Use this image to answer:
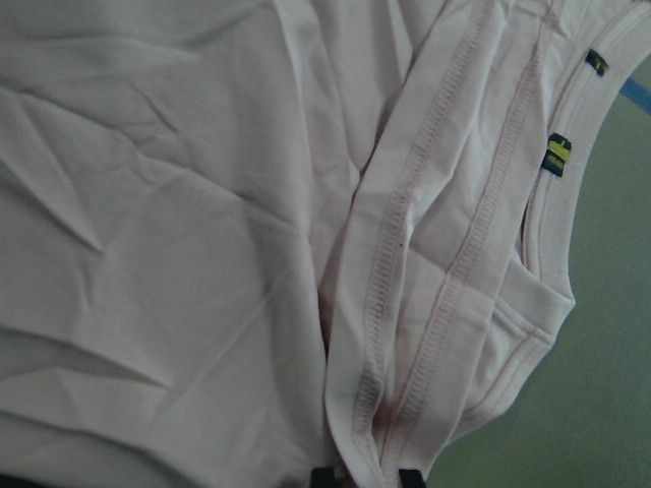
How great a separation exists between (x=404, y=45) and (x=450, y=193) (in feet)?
0.201

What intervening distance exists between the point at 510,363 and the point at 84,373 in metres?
0.153

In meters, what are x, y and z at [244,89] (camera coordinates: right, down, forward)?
(-0.029, -0.054, 0.165)

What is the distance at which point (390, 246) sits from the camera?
0.173 m

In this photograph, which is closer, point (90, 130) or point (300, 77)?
point (90, 130)

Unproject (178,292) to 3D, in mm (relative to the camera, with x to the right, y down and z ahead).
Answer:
(-49, 16, 155)

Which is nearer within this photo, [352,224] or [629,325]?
[352,224]

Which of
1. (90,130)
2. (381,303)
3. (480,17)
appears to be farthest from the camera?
(480,17)

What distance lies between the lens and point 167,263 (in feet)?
0.506

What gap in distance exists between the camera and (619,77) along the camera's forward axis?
0.718 ft

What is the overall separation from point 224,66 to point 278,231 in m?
0.060

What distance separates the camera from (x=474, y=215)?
7.32 inches

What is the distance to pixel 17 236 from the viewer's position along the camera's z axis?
0.466ft

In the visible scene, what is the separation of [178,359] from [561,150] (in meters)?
0.178

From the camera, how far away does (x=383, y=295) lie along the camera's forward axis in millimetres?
171

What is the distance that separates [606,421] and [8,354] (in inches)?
9.05

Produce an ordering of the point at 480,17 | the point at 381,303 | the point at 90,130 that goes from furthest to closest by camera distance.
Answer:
the point at 480,17
the point at 381,303
the point at 90,130

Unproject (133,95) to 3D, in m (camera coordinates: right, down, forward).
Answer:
(-0.064, -0.049, 0.155)

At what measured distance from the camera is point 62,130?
0.485ft

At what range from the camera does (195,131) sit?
16.0cm

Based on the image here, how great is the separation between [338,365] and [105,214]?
0.092 m

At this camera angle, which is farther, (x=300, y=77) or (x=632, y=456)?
(x=632, y=456)

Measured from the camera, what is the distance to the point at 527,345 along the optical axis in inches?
7.46
